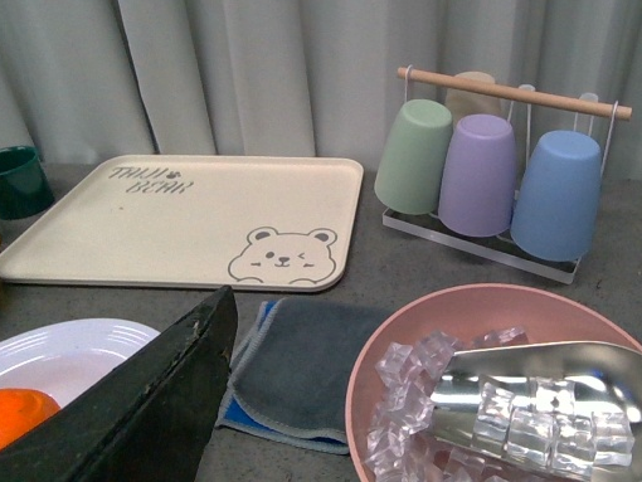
how far left or right do the fingers have to go to be in line with the plate at (58, 359)
Measure in cm. Answer in JSON. Use signs: + is right.
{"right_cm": -28.9}

How far ahead along the tool axis is the metal scoop from the TCP? Measure in cm. Answer in JSON.
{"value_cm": 12.8}

right of the claw: the orange? Answer in JSON.
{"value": false}

